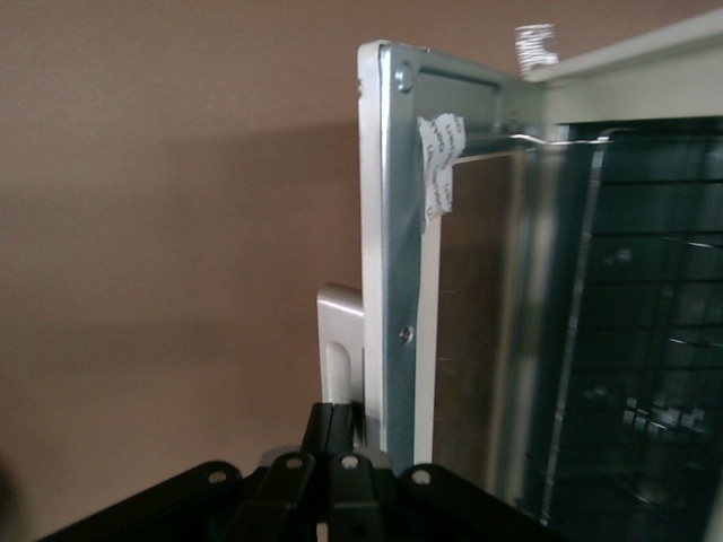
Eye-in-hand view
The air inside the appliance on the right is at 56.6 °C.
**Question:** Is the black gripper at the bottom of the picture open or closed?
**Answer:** Mostly closed

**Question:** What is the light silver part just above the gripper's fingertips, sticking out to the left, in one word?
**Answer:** Handle

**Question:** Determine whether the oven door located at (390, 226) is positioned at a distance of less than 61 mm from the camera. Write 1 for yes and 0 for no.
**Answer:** 0

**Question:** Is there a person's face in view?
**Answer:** No, there isn't

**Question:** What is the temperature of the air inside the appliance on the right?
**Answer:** 56.6 °C

